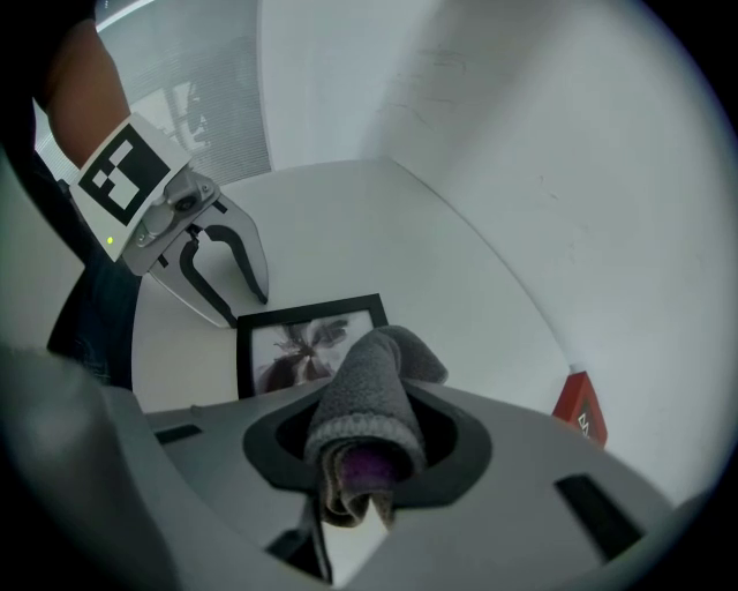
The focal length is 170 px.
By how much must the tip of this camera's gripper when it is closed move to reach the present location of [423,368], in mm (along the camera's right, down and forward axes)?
(50, 8, 25)

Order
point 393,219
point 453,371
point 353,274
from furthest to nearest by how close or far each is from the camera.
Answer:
point 393,219, point 353,274, point 453,371

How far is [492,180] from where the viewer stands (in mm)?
232

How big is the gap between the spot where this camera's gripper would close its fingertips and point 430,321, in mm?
119

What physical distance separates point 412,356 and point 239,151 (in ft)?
5.251

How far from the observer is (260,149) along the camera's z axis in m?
0.908

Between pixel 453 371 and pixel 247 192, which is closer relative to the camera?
pixel 453 371

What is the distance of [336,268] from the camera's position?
0.697ft

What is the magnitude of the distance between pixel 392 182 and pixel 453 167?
0.434 feet

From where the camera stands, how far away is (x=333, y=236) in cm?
24.0

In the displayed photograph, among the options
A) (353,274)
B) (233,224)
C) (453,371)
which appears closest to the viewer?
(233,224)

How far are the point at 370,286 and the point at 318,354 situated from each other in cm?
9.6

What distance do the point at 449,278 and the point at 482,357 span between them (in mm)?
111

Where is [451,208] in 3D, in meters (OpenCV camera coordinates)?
(0.171, -0.178, 0.326)

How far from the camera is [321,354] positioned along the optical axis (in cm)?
15.6

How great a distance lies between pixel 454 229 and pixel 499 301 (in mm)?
150

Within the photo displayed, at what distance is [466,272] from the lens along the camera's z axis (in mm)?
240

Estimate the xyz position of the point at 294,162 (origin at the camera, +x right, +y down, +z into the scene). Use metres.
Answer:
(-0.456, -0.789, 0.856)

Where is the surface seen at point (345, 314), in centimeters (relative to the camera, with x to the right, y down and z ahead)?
(-2.6, 2.2, 17.9)

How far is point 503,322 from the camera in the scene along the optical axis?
0.207m

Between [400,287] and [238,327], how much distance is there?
0.187 meters

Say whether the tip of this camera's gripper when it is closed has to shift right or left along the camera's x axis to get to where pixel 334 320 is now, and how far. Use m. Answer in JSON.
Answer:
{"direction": "left", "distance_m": 0.029}

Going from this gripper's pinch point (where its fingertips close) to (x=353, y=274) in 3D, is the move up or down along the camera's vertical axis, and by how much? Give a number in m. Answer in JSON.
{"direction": "up", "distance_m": 0.076}

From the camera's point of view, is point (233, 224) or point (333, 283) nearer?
point (233, 224)

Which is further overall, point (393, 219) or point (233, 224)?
point (393, 219)

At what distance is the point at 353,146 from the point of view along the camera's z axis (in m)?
0.508

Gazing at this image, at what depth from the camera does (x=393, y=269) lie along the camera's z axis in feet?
0.734
